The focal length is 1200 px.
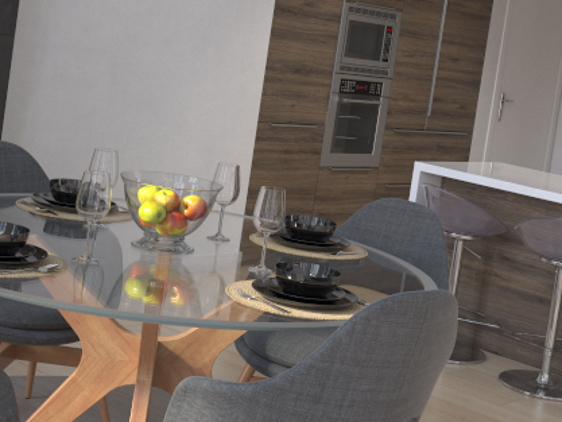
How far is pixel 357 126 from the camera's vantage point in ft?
43.6

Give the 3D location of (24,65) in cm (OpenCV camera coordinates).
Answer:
(-116, -66, 547)

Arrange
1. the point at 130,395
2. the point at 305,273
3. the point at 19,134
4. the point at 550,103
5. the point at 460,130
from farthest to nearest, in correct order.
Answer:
the point at 550,103
the point at 460,130
the point at 19,134
the point at 130,395
the point at 305,273

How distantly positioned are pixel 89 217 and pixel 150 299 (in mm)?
354

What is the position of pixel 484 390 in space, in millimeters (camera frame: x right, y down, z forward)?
(871, 762, 5144)

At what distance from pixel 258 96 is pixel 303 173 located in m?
0.66

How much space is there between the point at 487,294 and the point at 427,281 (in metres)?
2.54

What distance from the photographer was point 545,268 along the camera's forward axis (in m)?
5.58

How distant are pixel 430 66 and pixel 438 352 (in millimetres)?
5281

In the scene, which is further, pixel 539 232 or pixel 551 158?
pixel 551 158

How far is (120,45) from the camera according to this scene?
5.85 meters

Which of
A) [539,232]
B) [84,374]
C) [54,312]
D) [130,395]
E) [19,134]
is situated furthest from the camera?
[19,134]

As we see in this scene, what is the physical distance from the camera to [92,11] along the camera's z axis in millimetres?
5677

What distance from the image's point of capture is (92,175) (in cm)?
293

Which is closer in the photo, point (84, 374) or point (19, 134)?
point (84, 374)

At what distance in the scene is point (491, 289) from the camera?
18.9 feet

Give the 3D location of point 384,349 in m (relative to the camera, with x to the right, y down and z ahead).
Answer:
(0.22, 0.29, 2.58)

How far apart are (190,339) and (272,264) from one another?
11.9 inches

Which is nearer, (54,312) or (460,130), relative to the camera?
(54,312)

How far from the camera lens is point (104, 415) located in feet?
12.8

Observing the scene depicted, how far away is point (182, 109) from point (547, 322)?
220 cm

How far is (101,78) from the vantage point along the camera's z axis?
5.81m

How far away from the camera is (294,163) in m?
7.01
